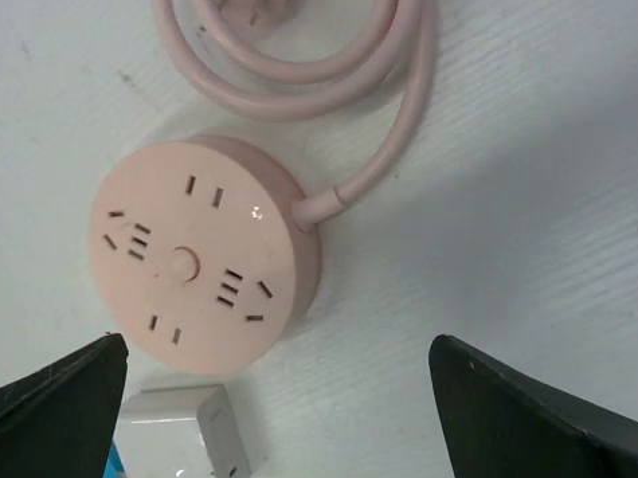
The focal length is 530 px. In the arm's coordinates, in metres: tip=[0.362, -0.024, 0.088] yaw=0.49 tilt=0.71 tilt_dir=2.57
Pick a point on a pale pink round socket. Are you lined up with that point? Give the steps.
Pale pink round socket: at (207, 266)
Where the gripper would land if lowered straight down: (355, 279)
Offset right in the image ~ -0.053 m
Offset up in the image ~ 0.007 m
Image right, in the arm's axes = (cos(yaw), sin(yaw)) = (cos(0.49), sin(0.49)) = (0.882, 0.471)
Image up, in the arm's axes = (-sin(yaw), cos(yaw)) = (-0.471, 0.882)
Move = offset right * image right + offset up * image up = -0.053 * (0.882, 0.471) + 0.007 * (-0.471, 0.882) = (-0.050, -0.019) m
Goal = tip + move = (0.362, -0.024) + (-0.050, -0.019) = (0.312, -0.043) m
Length of the move = sqrt((-0.050)**2 + (-0.019)**2) = 0.053 m
Lined up (within 0.02 m)? 0.053 >= 0.02, so no
